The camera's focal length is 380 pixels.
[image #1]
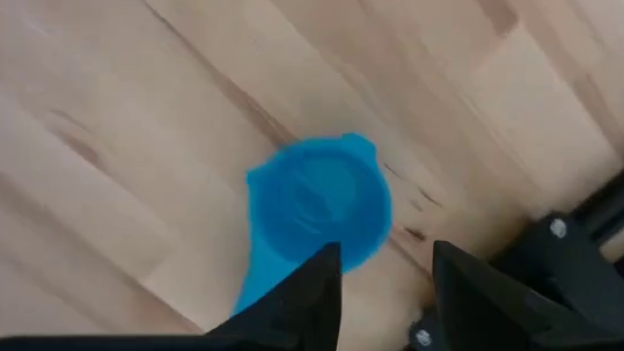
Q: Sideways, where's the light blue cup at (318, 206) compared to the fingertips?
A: left 0.030 metres
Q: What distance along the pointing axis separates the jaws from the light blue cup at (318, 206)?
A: 0.094 metres
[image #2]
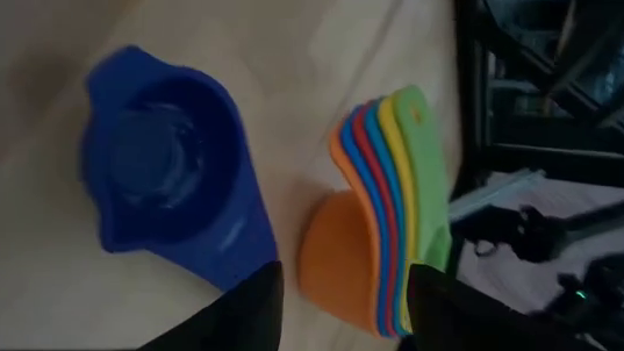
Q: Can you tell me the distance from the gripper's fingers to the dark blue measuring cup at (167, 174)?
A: 0.069 metres
